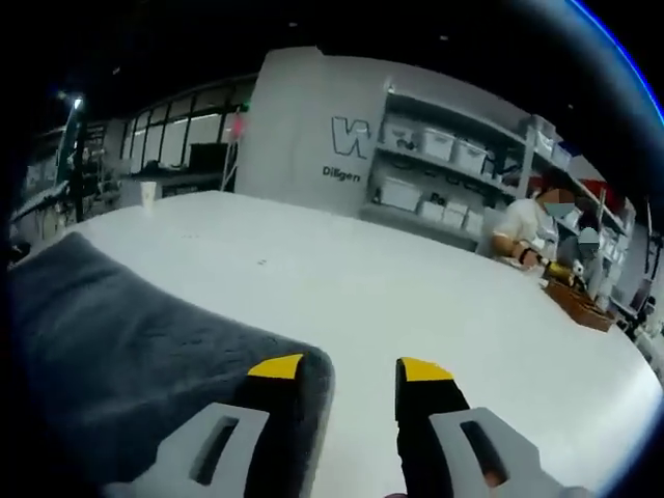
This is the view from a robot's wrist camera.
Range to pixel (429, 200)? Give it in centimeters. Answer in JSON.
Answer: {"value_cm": 238.0}
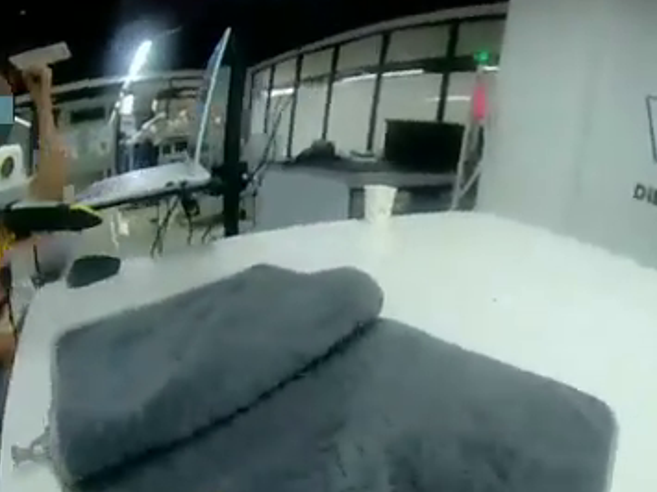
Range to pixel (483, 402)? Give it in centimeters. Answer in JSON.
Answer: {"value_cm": 26.5}
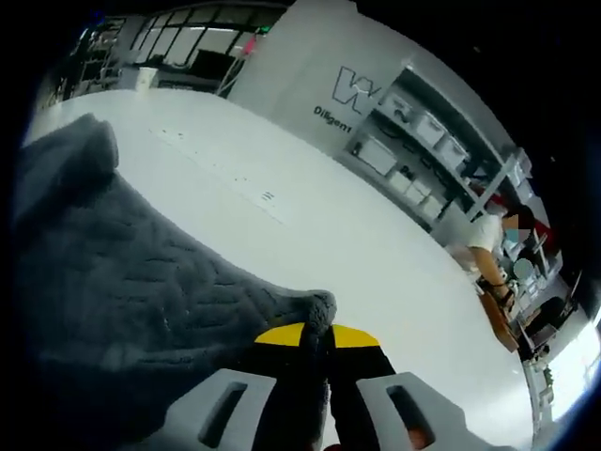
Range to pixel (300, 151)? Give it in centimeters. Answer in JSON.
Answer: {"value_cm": 55.6}
